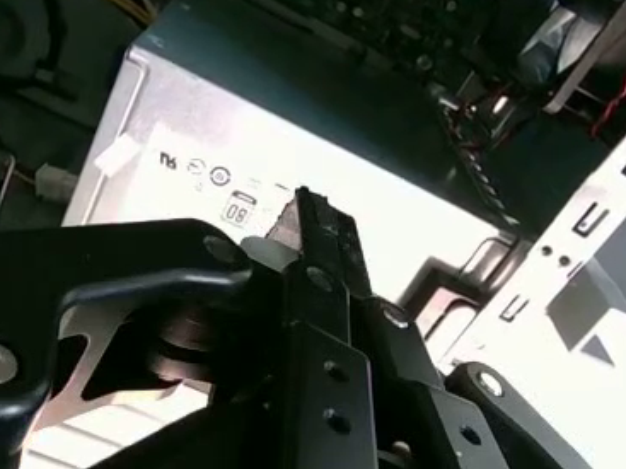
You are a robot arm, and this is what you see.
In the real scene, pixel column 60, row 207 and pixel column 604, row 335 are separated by 32.8 cm, point to point.
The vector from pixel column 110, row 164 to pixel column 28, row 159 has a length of 12.2 cm.
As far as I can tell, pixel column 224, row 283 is 11.3 cm from the camera.
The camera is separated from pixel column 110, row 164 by 21.5 cm.
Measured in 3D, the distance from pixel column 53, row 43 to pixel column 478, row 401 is 30.9 cm.
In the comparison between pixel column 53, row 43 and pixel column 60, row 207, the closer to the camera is pixel column 60, row 207.
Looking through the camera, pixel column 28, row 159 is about 31.4 cm away.
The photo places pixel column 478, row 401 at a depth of 11.4 cm.
